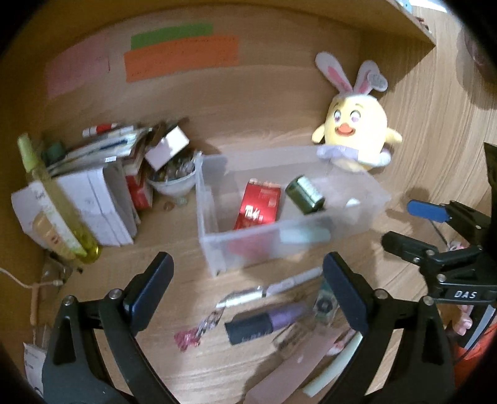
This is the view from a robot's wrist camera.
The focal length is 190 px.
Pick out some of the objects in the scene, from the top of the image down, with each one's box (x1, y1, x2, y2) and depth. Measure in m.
1. orange sticky note: [124, 35, 239, 82]; 0.236 m
2. yellow chick plush toy: [312, 52, 402, 171]; 0.314 m
3. clear plastic bin: [196, 146, 390, 276]; 0.263 m
4. red box: [126, 169, 153, 210]; 0.267 m
5. white bowl: [147, 170, 195, 198]; 0.295 m
6. dark green can: [285, 175, 325, 215]; 0.272 m
7. red box: [234, 179, 281, 230]; 0.283 m
8. white pen: [216, 267, 322, 309]; 0.190 m
9. black and purple tube: [225, 302, 310, 345]; 0.147 m

